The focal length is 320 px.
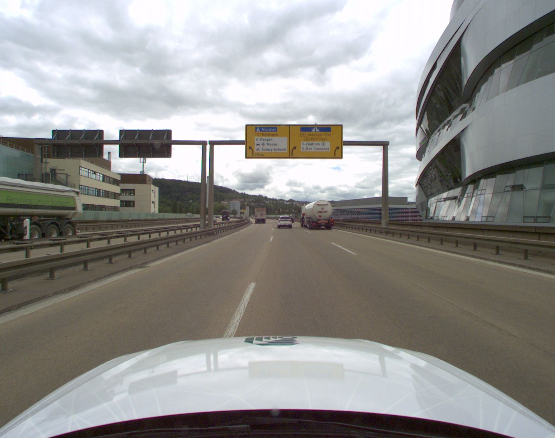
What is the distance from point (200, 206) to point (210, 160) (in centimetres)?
385

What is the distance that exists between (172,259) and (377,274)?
7298 millimetres

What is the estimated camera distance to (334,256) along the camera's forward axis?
39.4 ft

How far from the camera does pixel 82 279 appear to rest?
25.3ft

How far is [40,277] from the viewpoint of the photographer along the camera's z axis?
7.72 m

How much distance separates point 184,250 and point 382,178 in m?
18.4

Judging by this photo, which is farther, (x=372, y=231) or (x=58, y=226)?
(x=372, y=231)

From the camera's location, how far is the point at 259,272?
28.4 ft

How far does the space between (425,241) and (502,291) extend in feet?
37.8

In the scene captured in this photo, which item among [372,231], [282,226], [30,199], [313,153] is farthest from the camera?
[282,226]

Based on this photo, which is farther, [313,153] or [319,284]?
[313,153]

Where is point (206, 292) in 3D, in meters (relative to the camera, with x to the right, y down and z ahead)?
(-1.45, 1.47, 6.46)

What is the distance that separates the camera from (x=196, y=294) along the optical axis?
6409mm

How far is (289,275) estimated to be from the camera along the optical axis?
8330 mm

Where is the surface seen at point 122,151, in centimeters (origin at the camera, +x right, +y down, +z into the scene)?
(-1334, -572, 2699)

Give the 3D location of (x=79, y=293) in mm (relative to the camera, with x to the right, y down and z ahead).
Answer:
(-4136, 1538, 6568)

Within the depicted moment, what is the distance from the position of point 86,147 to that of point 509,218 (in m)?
44.9

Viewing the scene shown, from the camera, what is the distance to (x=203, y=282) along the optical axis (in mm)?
7619

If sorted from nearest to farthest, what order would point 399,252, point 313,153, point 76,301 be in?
1. point 76,301
2. point 399,252
3. point 313,153

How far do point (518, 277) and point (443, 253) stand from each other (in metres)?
4.93

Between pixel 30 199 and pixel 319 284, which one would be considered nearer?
pixel 319 284

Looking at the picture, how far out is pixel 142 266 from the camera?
10293mm

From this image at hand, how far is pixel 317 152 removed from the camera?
86.6 ft
